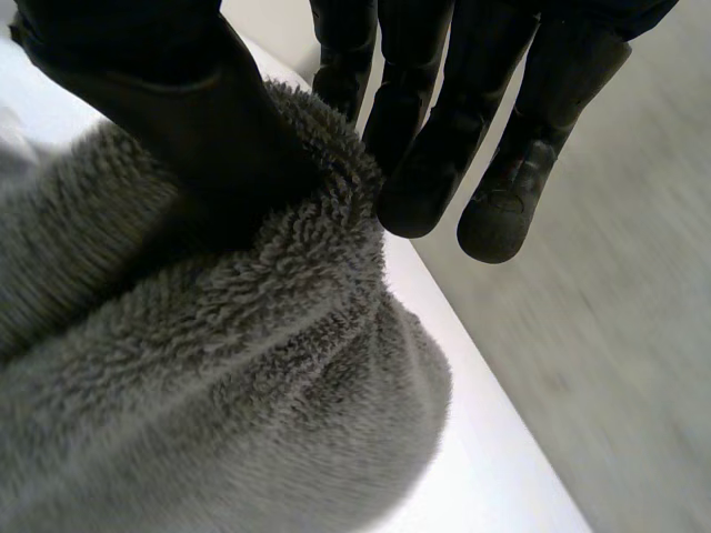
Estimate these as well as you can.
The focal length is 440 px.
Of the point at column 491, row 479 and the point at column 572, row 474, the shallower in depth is the point at column 491, row 479.
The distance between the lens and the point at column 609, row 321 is 0.579m.
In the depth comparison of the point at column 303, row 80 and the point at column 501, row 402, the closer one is the point at column 501, row 402.
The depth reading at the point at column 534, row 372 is 0.624m.
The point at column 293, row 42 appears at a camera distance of 0.906m.
